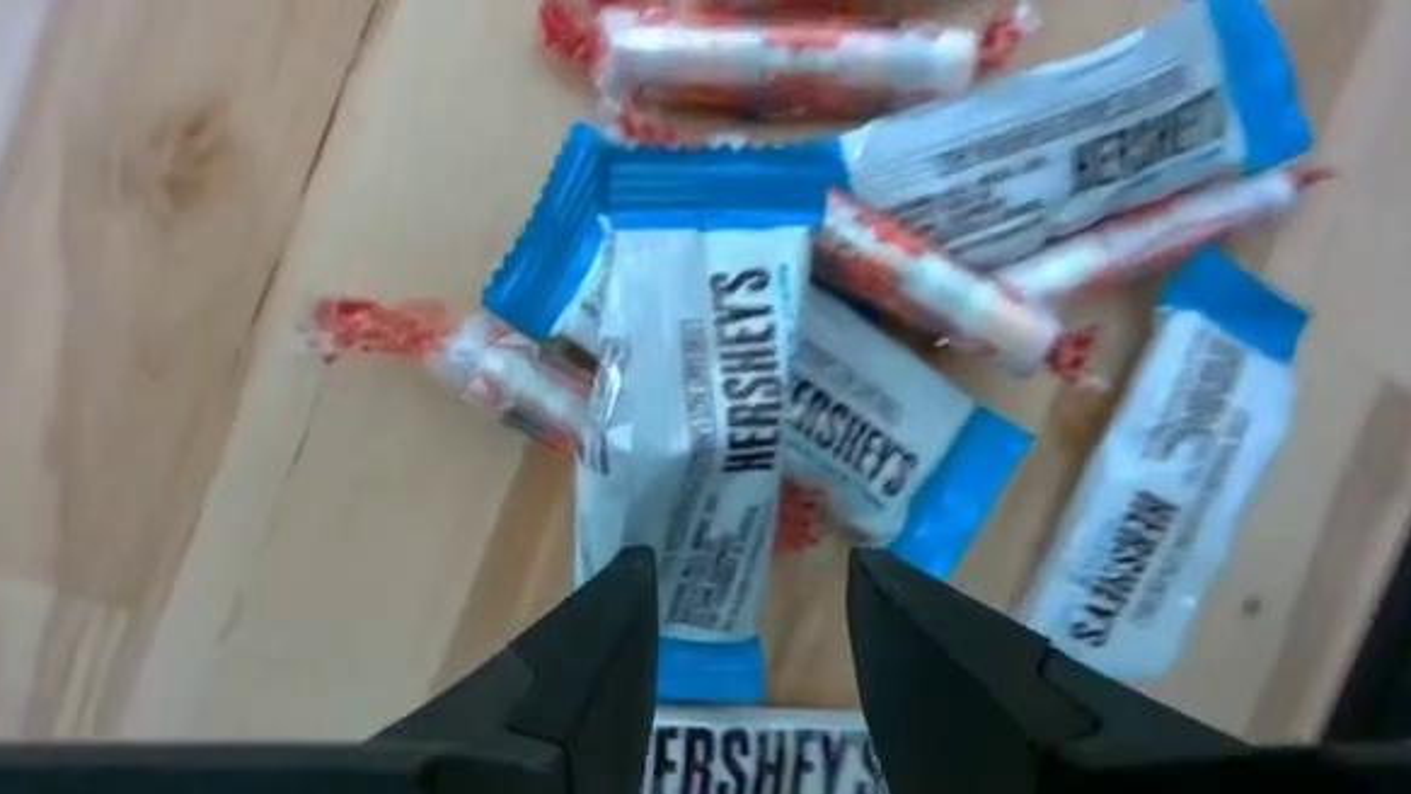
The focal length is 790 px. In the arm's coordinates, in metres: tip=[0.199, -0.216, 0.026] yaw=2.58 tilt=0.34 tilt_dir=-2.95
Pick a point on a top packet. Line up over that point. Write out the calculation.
Top packet: pixel (690, 412)
Going straight down, the gripper lands at: (731, 558)
Error right in the image ≈ -0.009 m
Error up in the image ≈ 0.023 m
Image right, in the arm's axes = (cos(yaw), sin(yaw)) = (cos(2.58), sin(2.58)) = (-0.846, 0.533)
Image up, in the arm's axes = (-sin(yaw), cos(yaw)) = (-0.533, -0.846)
Move = error right * image right + error up * image up = -0.009 * (-0.846, 0.533) + 0.023 * (-0.533, -0.846) = (-0.005, -0.024) m
New position = tip + move = (0.199, -0.216) + (-0.005, -0.024) = (0.194, -0.240) m
Length of the move = sqrt((-0.005)^2 + (-0.024)^2) = 0.025 m
Lined up before moving (within 0.02 m)? 0.025 >= 0.02, so no
